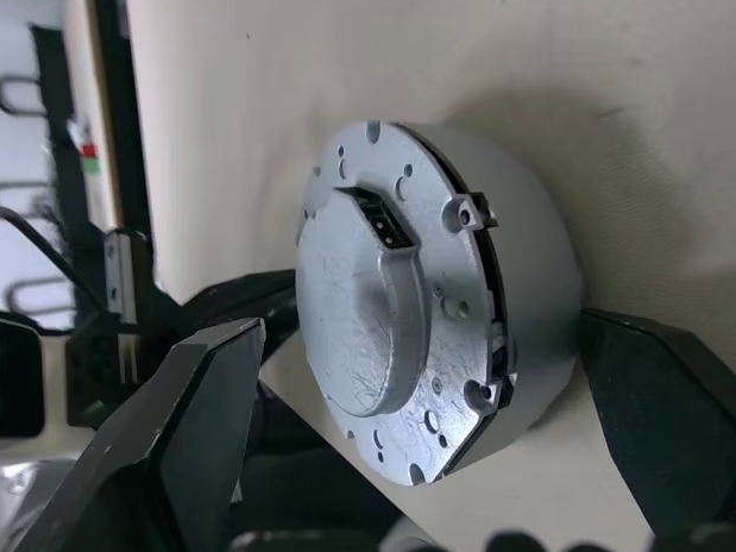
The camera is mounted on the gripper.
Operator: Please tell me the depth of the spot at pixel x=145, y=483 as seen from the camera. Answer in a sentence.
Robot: The spot at pixel x=145, y=483 appears at a camera distance of 5.7 centimetres.
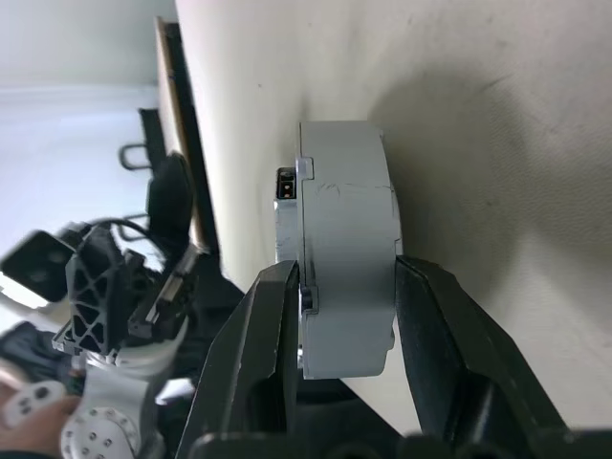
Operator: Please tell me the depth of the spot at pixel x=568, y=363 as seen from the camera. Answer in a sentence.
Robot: The spot at pixel x=568, y=363 appears at a camera distance of 9.0 centimetres.
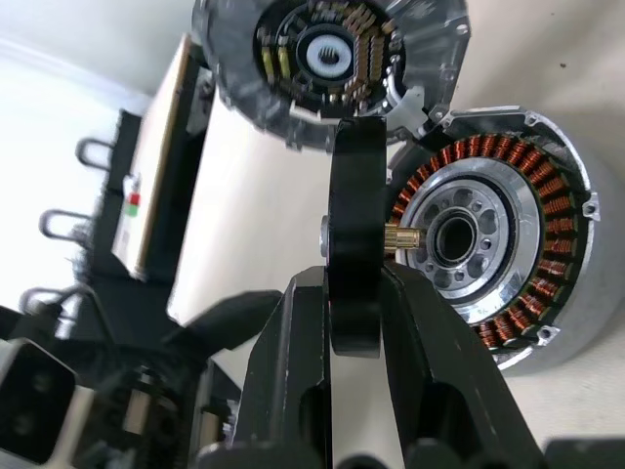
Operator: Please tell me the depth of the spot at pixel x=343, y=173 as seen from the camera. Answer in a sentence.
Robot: The spot at pixel x=343, y=173 appears at a camera distance of 9.1 centimetres.
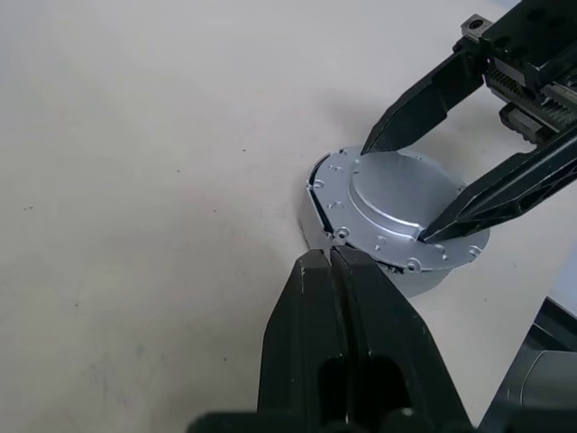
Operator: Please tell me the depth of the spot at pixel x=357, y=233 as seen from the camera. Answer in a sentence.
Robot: The spot at pixel x=357, y=233 appears at a camera distance of 15.0 centimetres.
